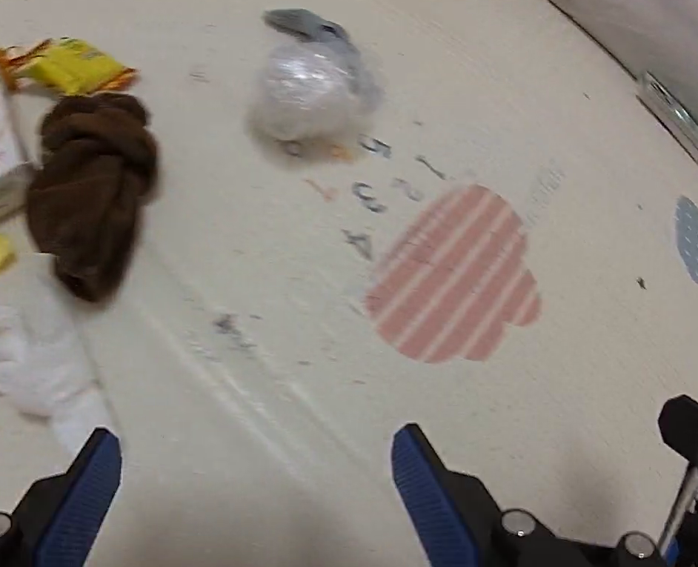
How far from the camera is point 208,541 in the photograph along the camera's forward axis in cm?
18.9

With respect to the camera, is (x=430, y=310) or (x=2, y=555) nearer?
(x=2, y=555)

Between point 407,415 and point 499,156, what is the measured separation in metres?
0.234

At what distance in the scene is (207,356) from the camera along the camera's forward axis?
0.746 ft

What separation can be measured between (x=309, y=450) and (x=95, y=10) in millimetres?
409

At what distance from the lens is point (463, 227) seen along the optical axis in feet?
1.034

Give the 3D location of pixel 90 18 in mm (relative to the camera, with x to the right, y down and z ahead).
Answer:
(-217, -248, 311)

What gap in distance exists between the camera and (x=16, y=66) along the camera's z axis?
240 millimetres

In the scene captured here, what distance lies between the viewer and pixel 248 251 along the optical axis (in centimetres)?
25.9

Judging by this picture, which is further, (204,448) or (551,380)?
(551,380)

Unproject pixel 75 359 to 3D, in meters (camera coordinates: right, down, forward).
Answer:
(-0.141, 0.039, 0.204)

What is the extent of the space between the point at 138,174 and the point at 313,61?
0.421 feet

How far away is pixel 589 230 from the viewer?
1.189ft

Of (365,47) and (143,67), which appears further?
(365,47)

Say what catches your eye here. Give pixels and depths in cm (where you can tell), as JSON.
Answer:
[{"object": "cream play mat", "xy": [253, 356], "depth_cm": 23.5}, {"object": "brown cloth", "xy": [96, 192], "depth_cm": 18.7}, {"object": "white crumpled tissue", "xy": [30, 356], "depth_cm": 19.6}, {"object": "yellow snack packet", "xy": [75, 65], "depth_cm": 25.4}, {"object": "grey cloth", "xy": [309, 26], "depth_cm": 33.1}, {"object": "clear plastic bag", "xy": [304, 93]}]

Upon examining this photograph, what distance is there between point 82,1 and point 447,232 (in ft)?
1.284

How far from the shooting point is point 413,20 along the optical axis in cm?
42.3

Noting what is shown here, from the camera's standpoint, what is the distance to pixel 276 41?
1.139ft
